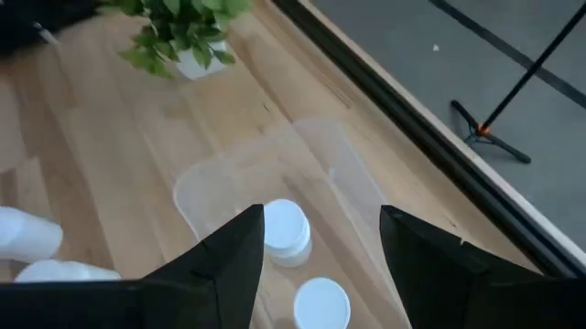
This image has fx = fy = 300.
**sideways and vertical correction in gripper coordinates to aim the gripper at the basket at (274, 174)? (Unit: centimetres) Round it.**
4 cm left, then 6 cm down

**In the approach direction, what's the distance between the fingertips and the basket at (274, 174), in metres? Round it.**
Roughly 0.19 m

